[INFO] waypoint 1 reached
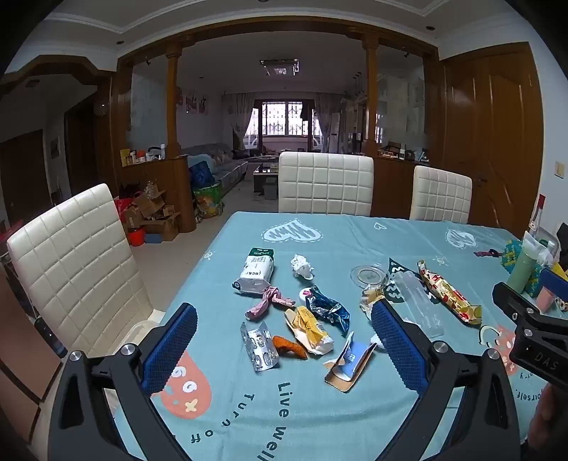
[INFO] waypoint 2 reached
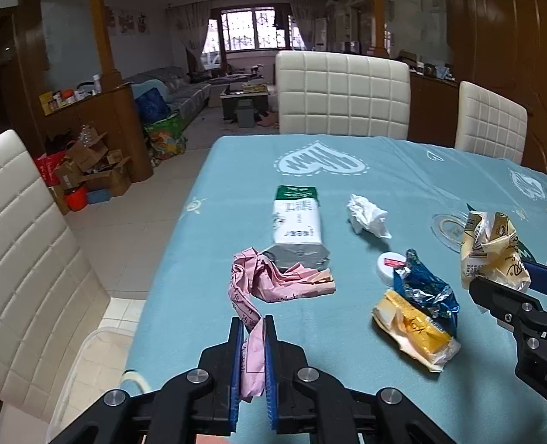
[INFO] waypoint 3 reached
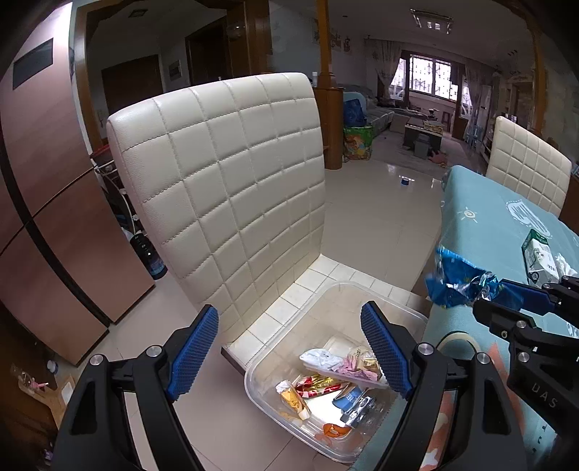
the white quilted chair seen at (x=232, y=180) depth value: 323 millimeters
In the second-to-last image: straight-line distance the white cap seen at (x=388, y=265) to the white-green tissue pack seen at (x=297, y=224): 102 millimeters
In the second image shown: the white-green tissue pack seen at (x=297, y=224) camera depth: 257 millimeters
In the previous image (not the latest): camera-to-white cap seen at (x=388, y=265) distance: 251 millimeters
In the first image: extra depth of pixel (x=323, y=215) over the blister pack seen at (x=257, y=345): 445 millimeters
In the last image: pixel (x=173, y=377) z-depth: 61 millimeters
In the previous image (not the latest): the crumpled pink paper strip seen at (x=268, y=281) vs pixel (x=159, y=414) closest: pixel (x=159, y=414)
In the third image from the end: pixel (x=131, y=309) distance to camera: 581 millimeters
